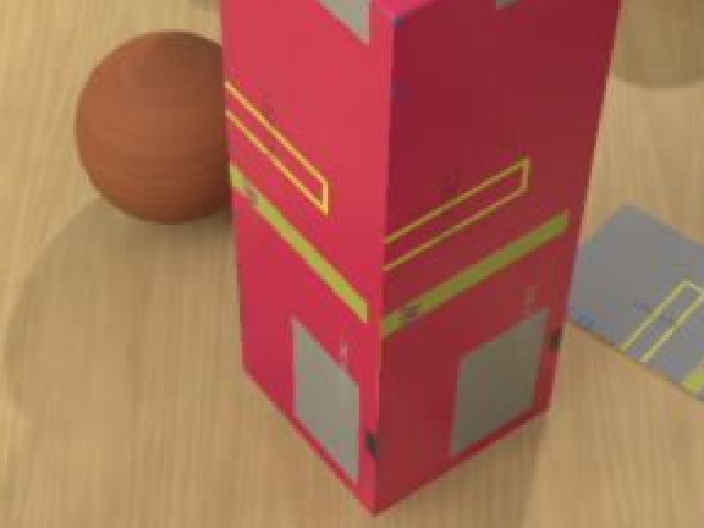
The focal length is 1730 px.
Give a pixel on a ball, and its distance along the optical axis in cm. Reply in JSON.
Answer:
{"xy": [157, 128], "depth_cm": 55.9}

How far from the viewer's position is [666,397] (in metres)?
0.563

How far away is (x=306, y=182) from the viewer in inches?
17.81

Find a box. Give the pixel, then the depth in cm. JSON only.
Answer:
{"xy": [411, 111], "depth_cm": 40.1}

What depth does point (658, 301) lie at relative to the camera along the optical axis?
58.6 cm

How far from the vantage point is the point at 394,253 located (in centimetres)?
43.7
